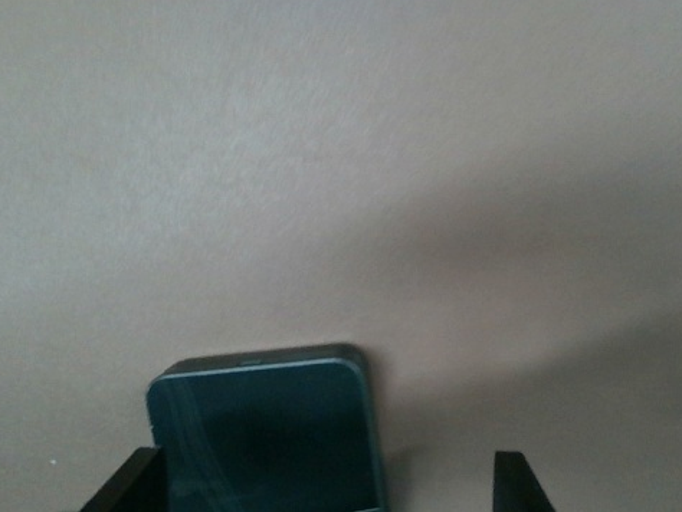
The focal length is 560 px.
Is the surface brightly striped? No, it's plain.
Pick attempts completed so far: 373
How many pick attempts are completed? 373 pick attempts have been completed so far.
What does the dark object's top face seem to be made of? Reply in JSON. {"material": "glass"}
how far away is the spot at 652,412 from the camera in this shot 17.3 centimeters
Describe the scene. A dark, flat object with rounded corners, which looks like a phone, rests on a plain greyish-beige surface near the bottom of the view. Dark gripper fingertips show at the bottom edge, and soft shadows fall across the right side.
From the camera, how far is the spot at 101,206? 19.3 centimeters
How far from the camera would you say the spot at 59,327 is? 20.1 centimeters
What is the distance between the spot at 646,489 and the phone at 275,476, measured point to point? 12.2 centimeters
